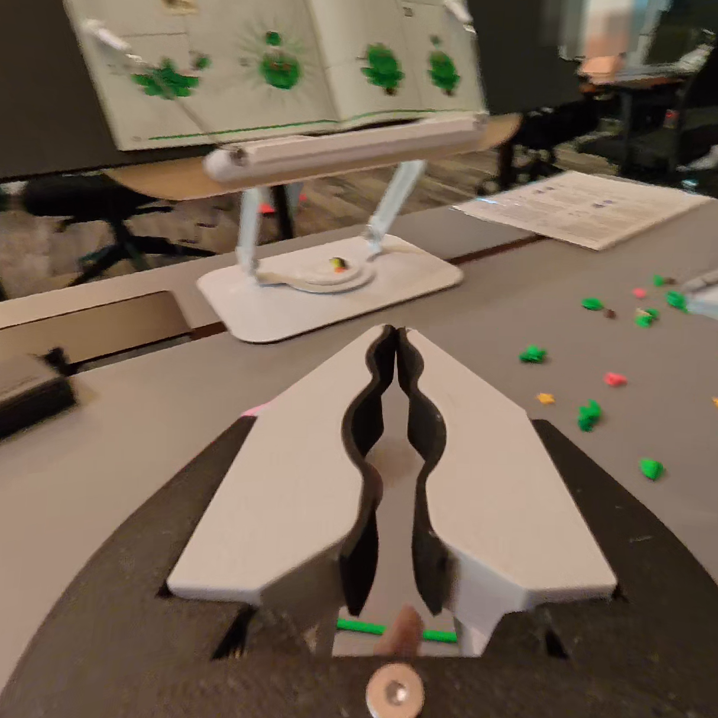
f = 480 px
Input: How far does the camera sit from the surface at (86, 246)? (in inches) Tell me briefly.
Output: The distance between the lens and the surface at (86, 246) is 108 in.
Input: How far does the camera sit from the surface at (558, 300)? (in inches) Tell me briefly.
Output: The distance between the lens and the surface at (558, 300) is 16 in.
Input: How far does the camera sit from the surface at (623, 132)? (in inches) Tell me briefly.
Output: The distance between the lens and the surface at (623, 132) is 77 in.
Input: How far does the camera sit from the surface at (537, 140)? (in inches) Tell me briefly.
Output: The distance between the lens and the surface at (537, 140) is 101 in.
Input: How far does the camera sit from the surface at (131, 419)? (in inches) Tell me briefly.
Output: The distance between the lens and the surface at (131, 419) is 13 in.
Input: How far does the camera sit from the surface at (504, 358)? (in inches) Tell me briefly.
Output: The distance between the lens and the surface at (504, 358) is 14 in.
